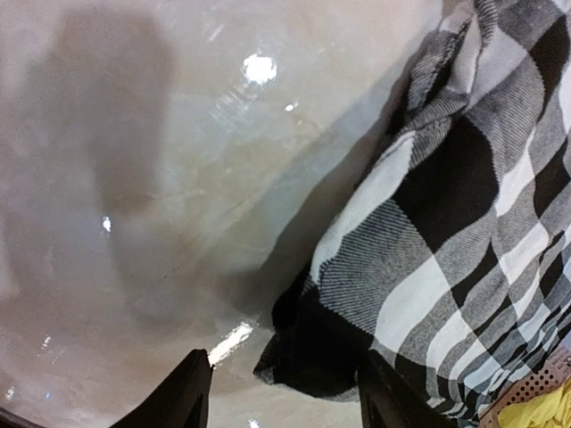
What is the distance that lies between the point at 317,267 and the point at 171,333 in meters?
0.060

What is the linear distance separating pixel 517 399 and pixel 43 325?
2.285 feet

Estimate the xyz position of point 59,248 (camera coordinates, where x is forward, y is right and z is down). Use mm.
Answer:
(75, -68, 12)

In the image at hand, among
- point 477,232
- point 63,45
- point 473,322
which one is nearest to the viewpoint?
point 63,45

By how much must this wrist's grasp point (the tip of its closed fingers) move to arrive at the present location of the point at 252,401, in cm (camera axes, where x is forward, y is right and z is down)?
(3.9, -1.5, 4.4)

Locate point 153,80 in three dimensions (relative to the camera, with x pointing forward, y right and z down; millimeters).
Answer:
(67, -32, -33)

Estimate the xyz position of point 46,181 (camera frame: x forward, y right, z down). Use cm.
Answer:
(6.7, -6.5, -0.8)

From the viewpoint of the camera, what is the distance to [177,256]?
0.088 metres

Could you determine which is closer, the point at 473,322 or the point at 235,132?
the point at 235,132

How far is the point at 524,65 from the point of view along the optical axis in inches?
3.02

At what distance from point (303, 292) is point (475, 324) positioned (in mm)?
157

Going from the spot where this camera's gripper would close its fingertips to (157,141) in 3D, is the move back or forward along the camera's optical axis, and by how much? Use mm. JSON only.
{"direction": "back", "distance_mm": 19}

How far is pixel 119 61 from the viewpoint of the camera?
0.203 feet

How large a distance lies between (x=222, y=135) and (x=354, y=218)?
44 millimetres

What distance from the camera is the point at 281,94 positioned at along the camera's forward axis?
7.9cm

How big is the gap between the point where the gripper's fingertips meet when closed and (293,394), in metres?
0.065

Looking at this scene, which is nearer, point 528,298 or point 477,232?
point 477,232

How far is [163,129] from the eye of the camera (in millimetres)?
73

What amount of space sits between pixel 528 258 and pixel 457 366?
0.104 metres

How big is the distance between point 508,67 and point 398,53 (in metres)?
0.042

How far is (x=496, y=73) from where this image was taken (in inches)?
3.13

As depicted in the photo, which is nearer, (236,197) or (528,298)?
(236,197)

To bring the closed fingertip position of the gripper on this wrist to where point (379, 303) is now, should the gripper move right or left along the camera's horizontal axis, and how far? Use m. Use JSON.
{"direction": "right", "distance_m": 0.034}

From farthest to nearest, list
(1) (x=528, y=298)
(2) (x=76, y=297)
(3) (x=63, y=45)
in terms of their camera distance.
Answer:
(1) (x=528, y=298), (2) (x=76, y=297), (3) (x=63, y=45)

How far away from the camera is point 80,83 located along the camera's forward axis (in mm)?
61

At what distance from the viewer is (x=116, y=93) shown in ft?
0.213

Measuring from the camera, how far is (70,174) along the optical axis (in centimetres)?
6.8
